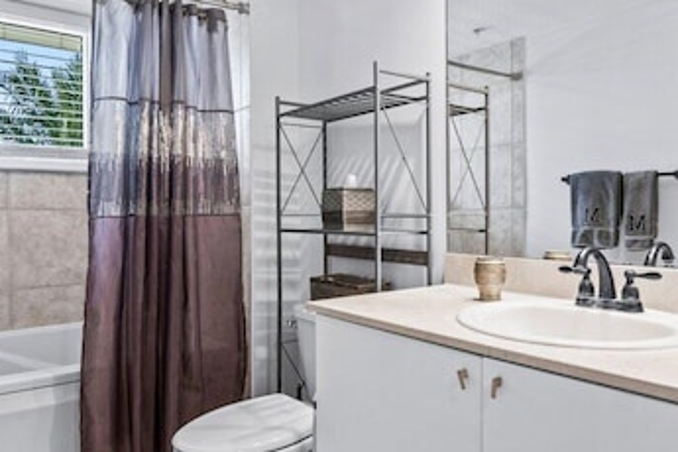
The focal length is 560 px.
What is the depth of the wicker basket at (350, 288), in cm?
216.2
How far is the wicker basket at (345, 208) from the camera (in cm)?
202.7
